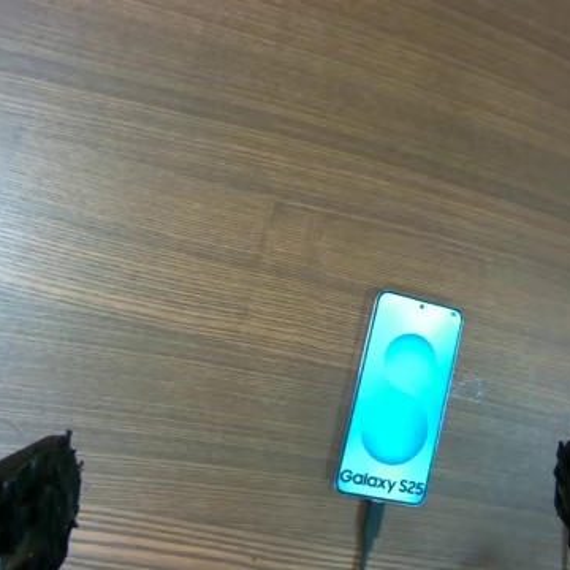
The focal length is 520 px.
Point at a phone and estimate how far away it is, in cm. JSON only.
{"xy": [415, 326], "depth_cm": 37.6}
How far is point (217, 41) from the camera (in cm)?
35.8
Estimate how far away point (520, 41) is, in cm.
42.2
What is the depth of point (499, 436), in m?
0.399
